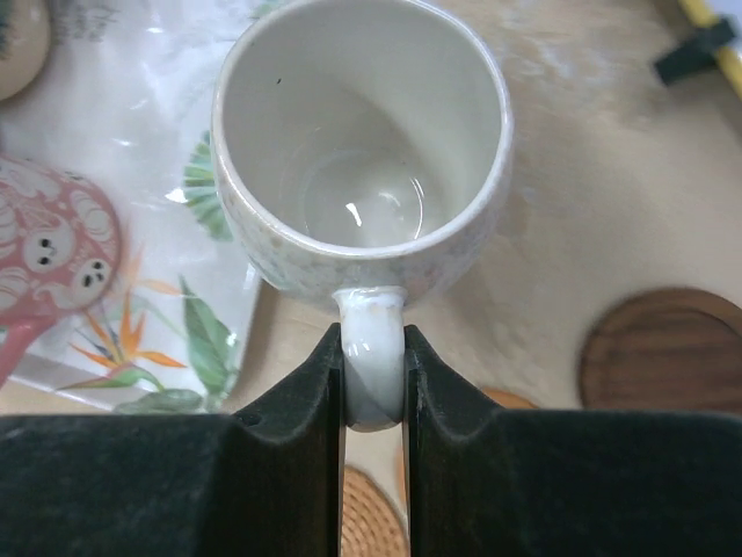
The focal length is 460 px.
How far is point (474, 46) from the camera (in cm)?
12.3
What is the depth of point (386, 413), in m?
0.120
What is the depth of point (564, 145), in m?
0.232
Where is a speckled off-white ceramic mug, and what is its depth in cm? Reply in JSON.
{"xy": [362, 124], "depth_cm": 16.5}
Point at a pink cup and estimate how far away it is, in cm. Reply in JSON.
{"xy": [60, 232], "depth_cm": 21.8}
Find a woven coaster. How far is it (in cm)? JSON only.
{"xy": [372, 527], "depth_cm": 24.3}
